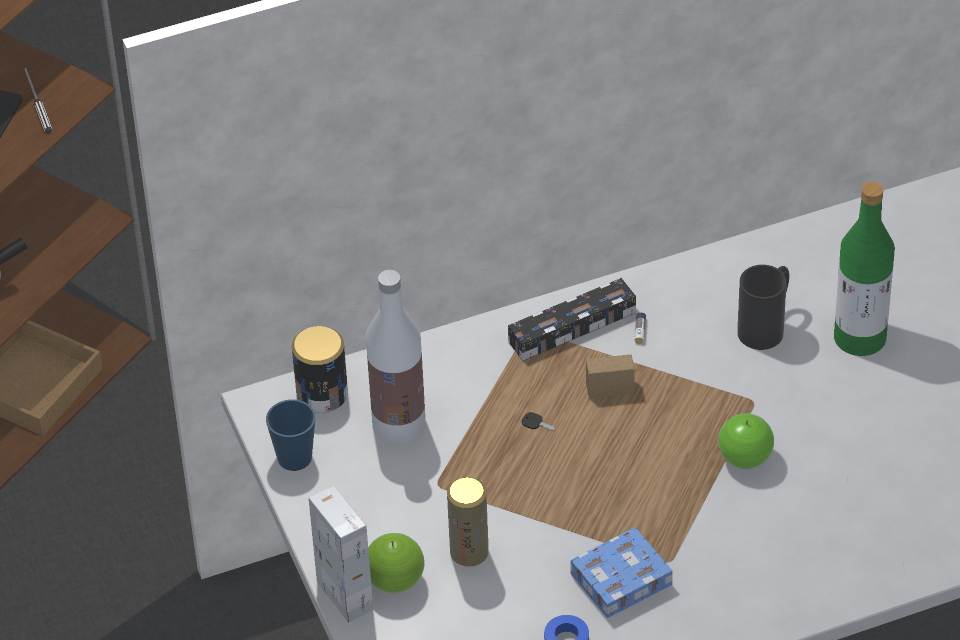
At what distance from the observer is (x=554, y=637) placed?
444.1cm

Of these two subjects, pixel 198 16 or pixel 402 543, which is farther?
pixel 198 16

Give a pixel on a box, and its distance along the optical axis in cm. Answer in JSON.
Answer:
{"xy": [621, 572], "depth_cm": 449.7}

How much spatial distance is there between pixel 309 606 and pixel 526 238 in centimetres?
72.8

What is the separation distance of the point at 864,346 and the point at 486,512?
65.3cm

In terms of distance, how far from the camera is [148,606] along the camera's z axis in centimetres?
543.9

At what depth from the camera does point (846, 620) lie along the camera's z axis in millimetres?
4471

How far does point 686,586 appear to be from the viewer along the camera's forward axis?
4.518m

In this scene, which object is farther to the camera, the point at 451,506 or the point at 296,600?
the point at 296,600

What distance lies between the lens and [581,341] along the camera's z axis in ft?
15.845

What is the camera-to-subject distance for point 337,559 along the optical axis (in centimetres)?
441.1

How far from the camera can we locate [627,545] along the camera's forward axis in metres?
4.528

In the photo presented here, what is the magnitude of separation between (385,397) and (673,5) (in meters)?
0.782

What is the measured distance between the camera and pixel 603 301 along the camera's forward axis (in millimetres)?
4830

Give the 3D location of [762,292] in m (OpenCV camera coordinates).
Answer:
(0.408, -0.040, 4.813)

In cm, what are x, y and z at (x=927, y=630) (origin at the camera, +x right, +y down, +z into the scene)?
(72.0, 50.0, 536.4)

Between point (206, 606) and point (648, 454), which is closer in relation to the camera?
point (648, 454)

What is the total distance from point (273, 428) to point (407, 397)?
7.64 inches
